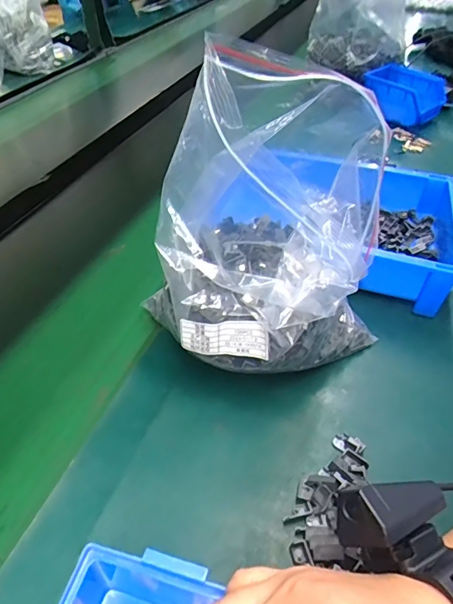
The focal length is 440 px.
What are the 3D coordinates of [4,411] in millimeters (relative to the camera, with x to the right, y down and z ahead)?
(-207, 102, 407)

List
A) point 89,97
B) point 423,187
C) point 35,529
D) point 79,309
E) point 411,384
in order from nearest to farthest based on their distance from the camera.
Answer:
point 35,529, point 411,384, point 79,309, point 423,187, point 89,97

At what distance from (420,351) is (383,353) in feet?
0.142

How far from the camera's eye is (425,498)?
0.850 ft

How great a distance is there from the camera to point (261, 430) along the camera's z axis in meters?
0.384

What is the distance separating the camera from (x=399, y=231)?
56.8 cm

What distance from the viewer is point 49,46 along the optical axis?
3.709 ft

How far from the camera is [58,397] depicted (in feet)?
1.369

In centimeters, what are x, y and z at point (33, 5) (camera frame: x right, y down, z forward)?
(-48.0, -73.7, 108.5)

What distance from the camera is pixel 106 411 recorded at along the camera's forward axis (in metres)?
0.395

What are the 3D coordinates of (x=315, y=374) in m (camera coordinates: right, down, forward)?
(0.088, 0.071, 0.430)

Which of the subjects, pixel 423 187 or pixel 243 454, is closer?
pixel 243 454

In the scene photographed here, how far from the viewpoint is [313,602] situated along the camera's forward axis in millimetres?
183

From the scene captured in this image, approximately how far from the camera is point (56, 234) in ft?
2.024

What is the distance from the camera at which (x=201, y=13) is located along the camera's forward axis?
202.7 cm

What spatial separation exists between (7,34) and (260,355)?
3.766ft

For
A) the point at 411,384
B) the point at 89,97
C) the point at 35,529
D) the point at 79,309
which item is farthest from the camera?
the point at 89,97

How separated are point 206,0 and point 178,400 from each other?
209.3 centimetres

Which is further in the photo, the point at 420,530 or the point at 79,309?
the point at 79,309

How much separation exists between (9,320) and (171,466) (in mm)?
385

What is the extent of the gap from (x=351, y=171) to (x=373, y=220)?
0.049m

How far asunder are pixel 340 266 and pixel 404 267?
136mm

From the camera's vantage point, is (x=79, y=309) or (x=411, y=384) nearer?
(x=411, y=384)
